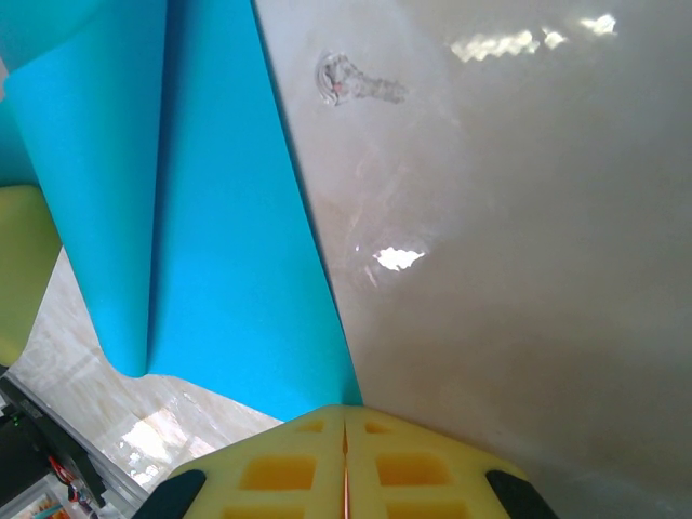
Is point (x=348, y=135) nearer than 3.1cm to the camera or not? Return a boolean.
False
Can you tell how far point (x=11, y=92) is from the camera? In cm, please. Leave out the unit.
7.0
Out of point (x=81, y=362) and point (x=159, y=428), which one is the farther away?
point (x=81, y=362)
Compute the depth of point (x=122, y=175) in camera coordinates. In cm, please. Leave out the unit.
7.7
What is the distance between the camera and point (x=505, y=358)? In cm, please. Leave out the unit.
6.1
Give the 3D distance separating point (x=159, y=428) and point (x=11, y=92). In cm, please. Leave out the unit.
15.2
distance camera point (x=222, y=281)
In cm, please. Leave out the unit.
9.2
